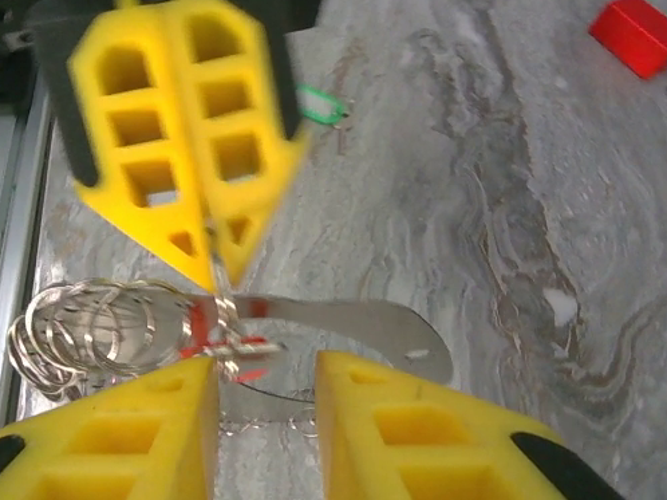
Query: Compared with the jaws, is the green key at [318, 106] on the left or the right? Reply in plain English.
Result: The green key at [318, 106] is positioned to the gripper's right.
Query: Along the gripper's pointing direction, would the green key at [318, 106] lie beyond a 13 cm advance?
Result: Yes
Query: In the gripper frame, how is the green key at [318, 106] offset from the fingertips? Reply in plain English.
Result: In the end effector's own frame, reaching the green key at [318, 106] takes a move of 3.7 cm to the right, 3.4 cm down and 27.5 cm forward.
